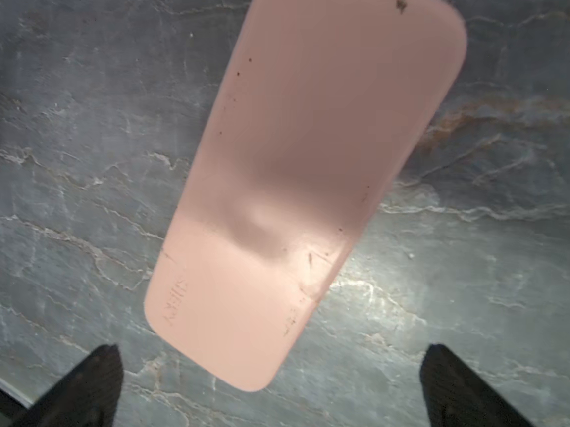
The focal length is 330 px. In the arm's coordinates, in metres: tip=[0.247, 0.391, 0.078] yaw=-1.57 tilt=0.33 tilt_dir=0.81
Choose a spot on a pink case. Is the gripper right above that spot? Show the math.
Pink case: pixel (346, 63)
Going straight down, the gripper lands at: (289, 301)
Gap right in the image: about 0.016 m
Gap up in the image: about 0.080 m
Image right, in the arm's axes = (cos(yaw), sin(yaw)) = (cos(-1.57), sin(-1.57)) = (0.001, -1.000)
Image up, in the arm's axes = (-sin(yaw), cos(yaw)) = (1.000, 0.001)
Move = gap right * image right + gap up * image up = 0.016 * (0.001, -1.000) + 0.080 * (1.000, 0.001) = (0.080, -0.016) m
Target = tip + move = (0.247, 0.391) + (0.080, -0.016) = (0.327, 0.375) m
Length of the move = sqrt(0.080^2 + (-0.016)^2) = 0.082 m
Lined up (within 0.02 m)? 0.082 >= 0.02, so no
